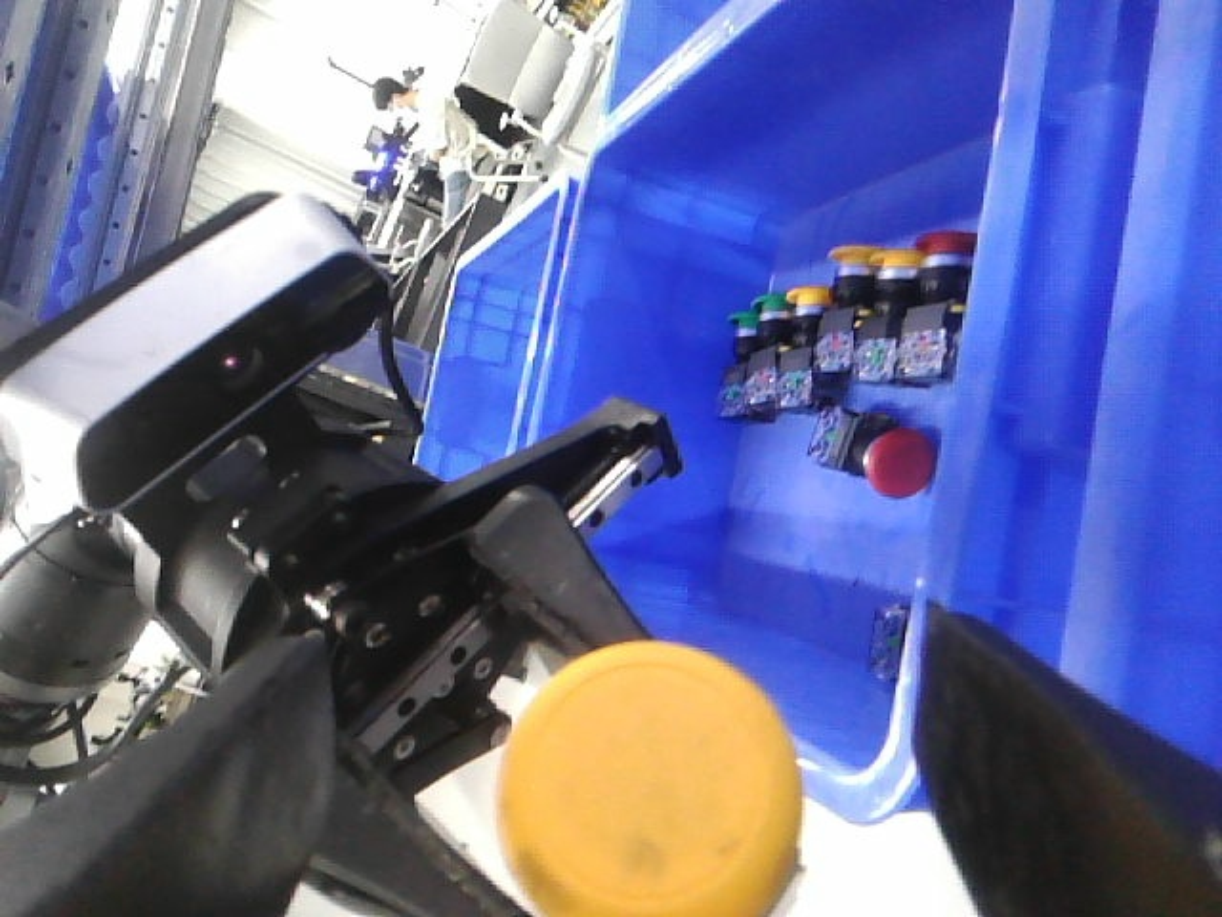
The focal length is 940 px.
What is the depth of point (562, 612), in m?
0.184
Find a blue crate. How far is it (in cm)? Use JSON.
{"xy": [499, 316], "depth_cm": 105.8}
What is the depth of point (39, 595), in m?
0.285
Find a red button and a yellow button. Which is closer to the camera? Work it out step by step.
Red button: at (898, 463), depth ≈ 49.7 cm
Yellow button: at (652, 801), depth ≈ 11.3 cm
Comparison: 11.3 < 49.7
Answer: yellow button
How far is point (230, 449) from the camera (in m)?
0.208
